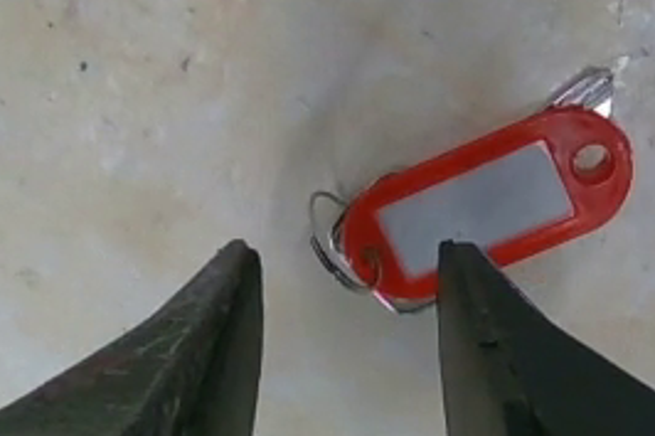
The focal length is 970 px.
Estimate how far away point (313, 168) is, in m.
0.160
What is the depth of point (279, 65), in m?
0.155
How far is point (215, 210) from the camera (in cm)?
16.3
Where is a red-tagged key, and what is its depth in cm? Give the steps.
Position in the image: (545, 181)
Endpoints: (345, 266), (628, 144)
Size in pixels = sqrt((628 - 345)^2 + (266 - 144)^2) = 308 px
Physical size: about 5.1 cm
Depth = focal length * physical size / size in pixels = 970 * 5.1 / 308 = 16.1 cm
